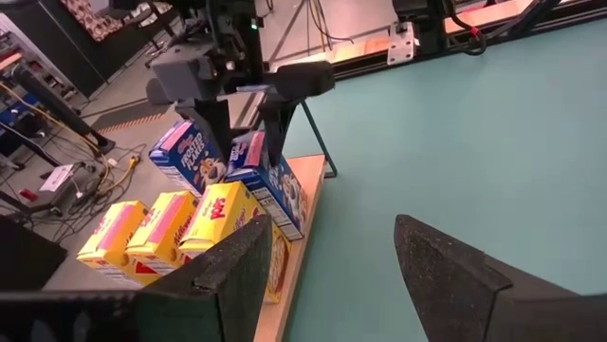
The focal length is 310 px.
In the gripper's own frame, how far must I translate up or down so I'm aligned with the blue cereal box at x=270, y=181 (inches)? down by 2.3 inches
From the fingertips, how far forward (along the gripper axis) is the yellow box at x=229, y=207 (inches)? 5.8 inches
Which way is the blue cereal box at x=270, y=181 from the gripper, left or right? left
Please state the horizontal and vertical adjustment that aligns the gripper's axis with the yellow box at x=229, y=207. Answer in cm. left by 7.9 centimeters, then down by 6.5 centimeters
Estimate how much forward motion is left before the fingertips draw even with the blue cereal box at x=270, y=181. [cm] 19.6 centimeters
